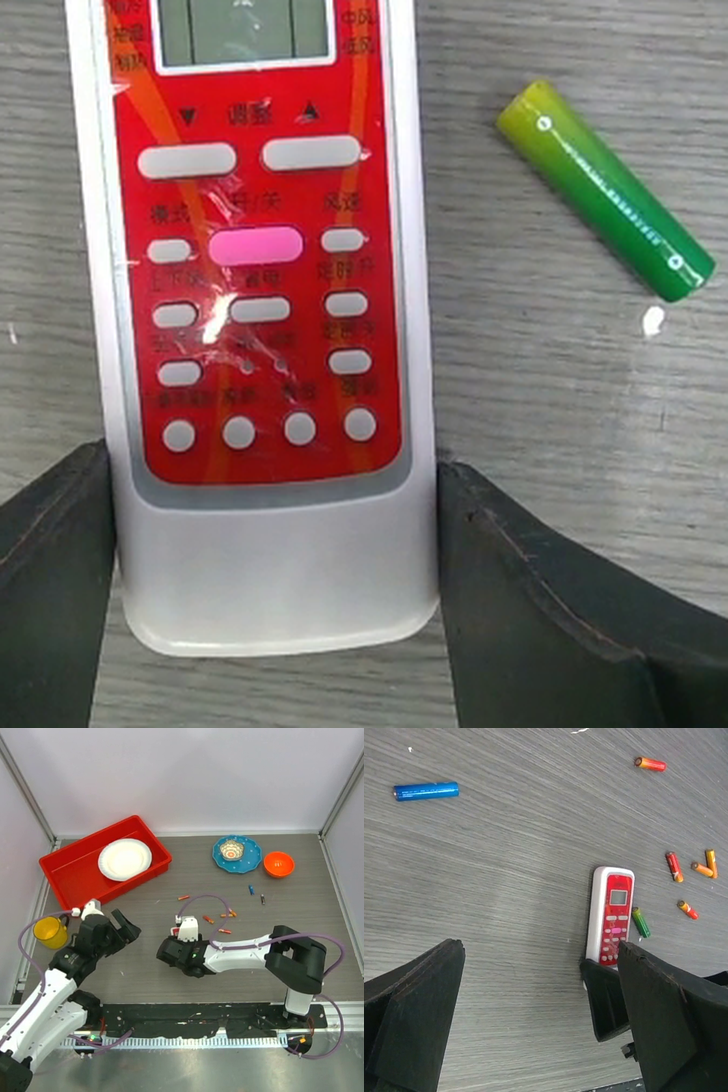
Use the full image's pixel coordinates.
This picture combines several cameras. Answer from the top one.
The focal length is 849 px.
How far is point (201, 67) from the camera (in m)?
0.125
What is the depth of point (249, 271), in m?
0.129
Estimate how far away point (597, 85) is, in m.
0.141
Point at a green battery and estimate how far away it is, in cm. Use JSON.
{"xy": [605, 190], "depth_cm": 13.5}
